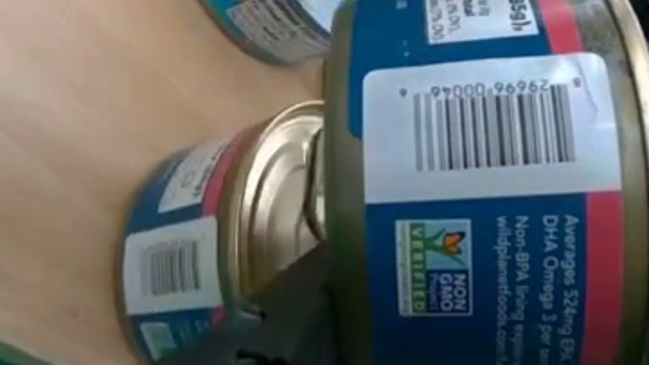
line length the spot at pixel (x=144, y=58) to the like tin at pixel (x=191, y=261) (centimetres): 6.4
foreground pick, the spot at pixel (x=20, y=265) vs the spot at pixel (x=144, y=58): spot at pixel (x=20, y=265)
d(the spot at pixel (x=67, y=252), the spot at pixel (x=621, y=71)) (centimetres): 12.1
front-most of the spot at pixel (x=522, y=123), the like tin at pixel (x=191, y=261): spot at pixel (x=522, y=123)
